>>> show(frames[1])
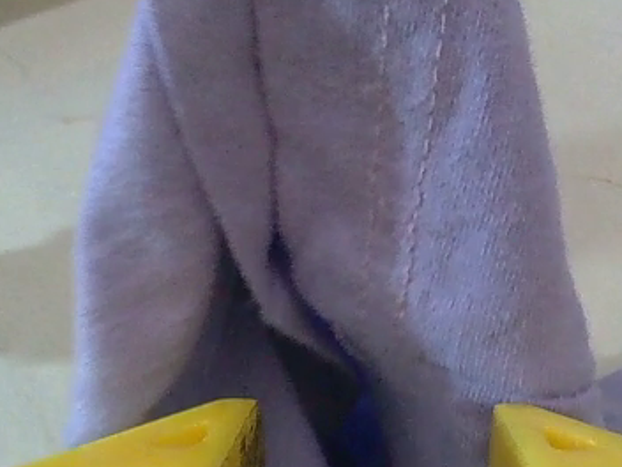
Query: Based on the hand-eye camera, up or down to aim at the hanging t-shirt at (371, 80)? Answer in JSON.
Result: {"answer": "up"}
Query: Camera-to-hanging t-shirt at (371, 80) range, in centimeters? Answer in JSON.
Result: {"answer_cm": 8.4}
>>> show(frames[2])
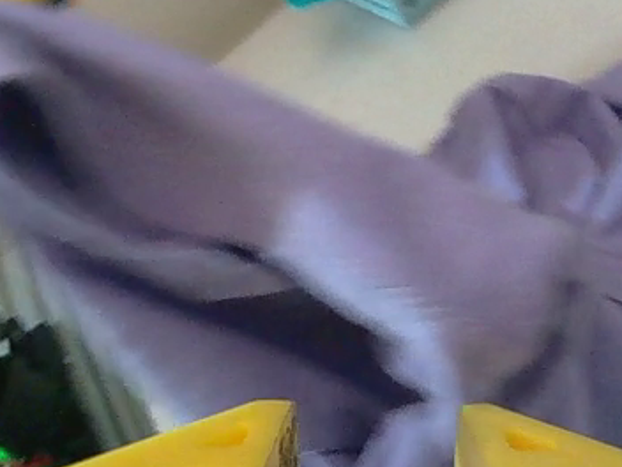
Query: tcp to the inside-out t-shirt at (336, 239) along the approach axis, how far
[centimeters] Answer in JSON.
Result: {"answer_cm": 2.4}
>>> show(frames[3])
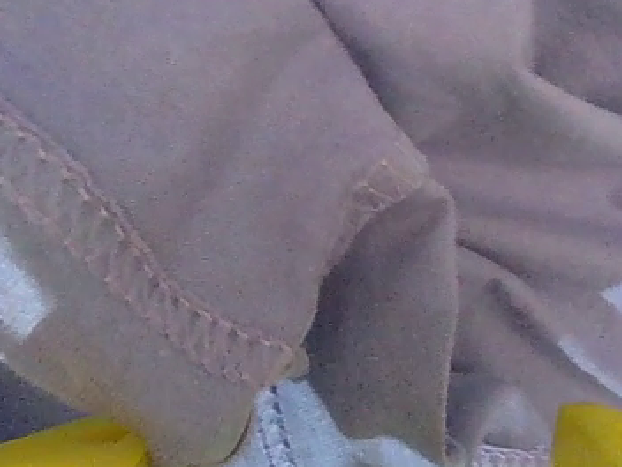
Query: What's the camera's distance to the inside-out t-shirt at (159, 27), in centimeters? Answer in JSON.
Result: {"answer_cm": 8.5}
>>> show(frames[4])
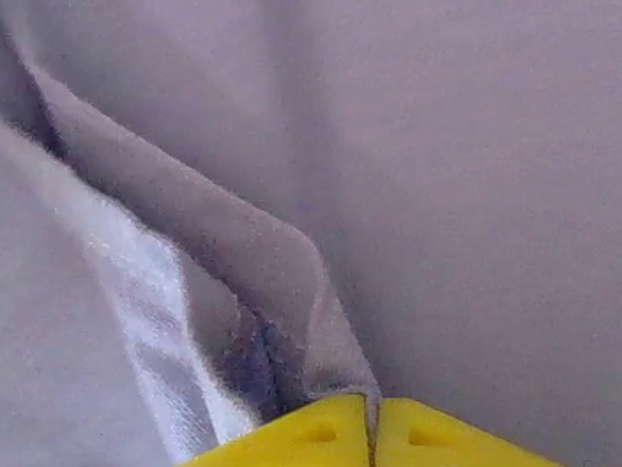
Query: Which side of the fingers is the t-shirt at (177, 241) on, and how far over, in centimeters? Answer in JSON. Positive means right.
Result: {"right_cm": -3.3}
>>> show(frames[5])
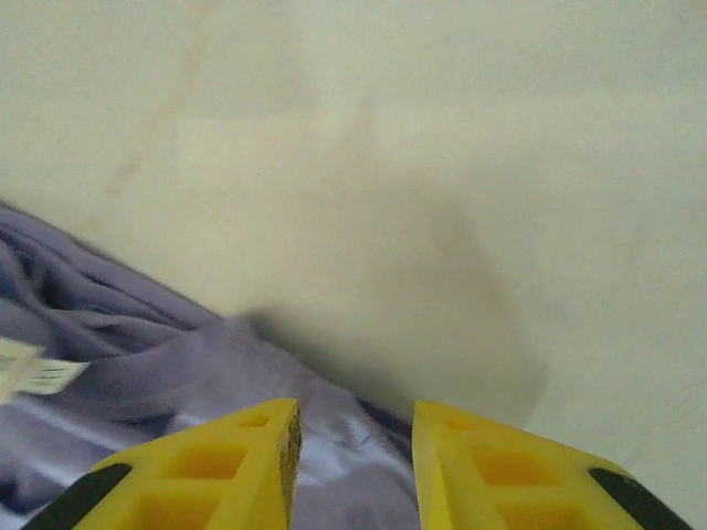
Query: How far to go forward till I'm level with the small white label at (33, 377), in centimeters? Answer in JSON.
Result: {"answer_cm": 3.4}
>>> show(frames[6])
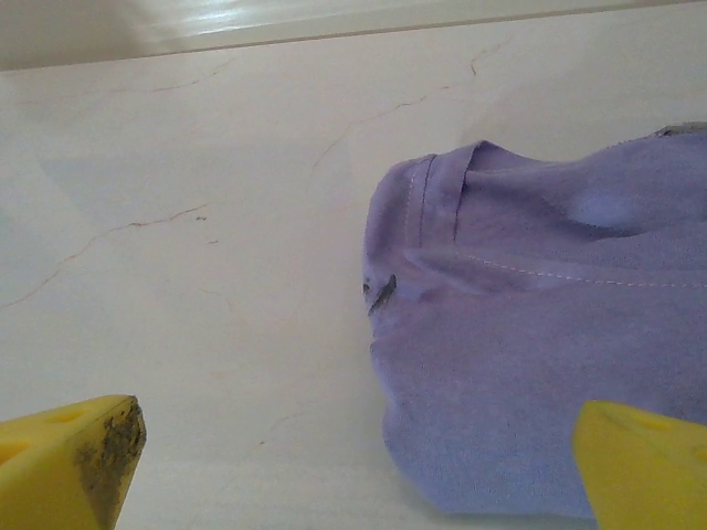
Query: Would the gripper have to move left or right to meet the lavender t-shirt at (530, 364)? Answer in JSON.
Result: {"answer": "right"}
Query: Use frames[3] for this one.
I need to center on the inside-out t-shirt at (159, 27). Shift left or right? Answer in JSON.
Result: {"answer": "left"}
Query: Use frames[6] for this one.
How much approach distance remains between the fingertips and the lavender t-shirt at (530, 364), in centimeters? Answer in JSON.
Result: {"answer_cm": 2.9}
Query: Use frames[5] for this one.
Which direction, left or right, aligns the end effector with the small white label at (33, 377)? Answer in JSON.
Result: {"answer": "left"}
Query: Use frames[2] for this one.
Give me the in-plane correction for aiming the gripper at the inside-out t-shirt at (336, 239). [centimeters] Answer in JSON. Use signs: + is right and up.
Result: {"right_cm": -0.6, "up_cm": 1.6}
